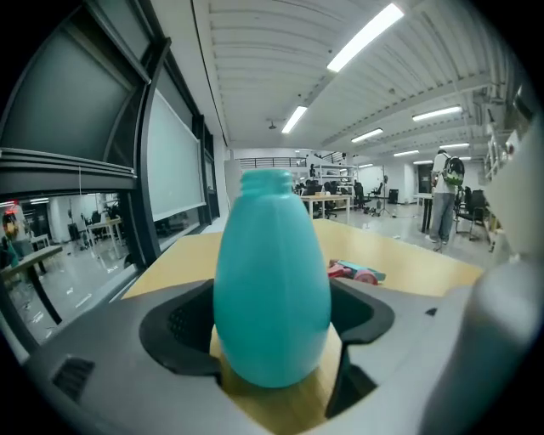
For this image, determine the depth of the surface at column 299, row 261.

7.0 centimeters

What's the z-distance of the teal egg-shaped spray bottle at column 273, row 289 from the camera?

6.5 centimeters

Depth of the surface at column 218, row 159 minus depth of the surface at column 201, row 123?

101.5 centimeters

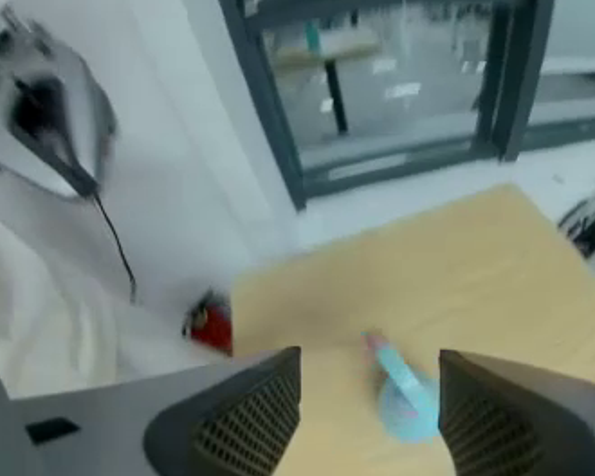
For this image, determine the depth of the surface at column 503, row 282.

34.6 centimeters

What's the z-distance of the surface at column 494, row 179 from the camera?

89.3 centimeters

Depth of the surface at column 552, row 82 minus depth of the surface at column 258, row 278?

46.4 centimeters

